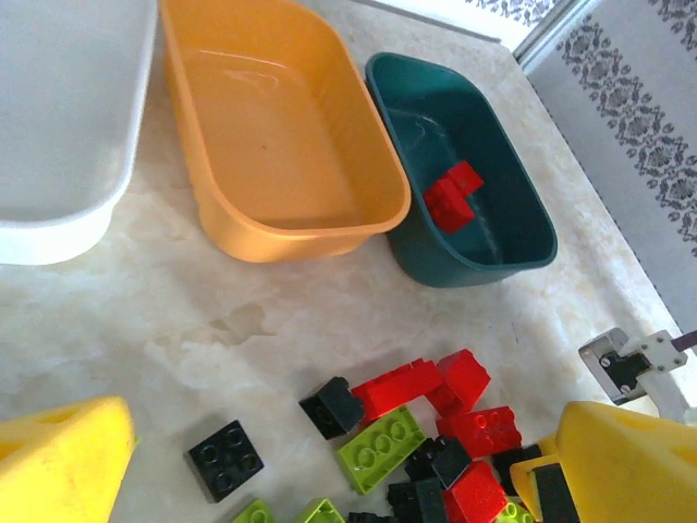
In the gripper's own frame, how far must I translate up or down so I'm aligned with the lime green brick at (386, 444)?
0.168 metres down

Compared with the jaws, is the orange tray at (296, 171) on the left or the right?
Left

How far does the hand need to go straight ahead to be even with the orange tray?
0.308 metres

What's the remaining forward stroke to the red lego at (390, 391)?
0.153 metres

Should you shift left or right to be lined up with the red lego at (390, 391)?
Right

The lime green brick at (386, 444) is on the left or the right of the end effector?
Right

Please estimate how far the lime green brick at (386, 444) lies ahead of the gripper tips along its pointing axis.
0.141 metres

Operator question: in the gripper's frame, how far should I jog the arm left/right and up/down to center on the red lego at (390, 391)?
0.031 metres right and 0.131 metres down

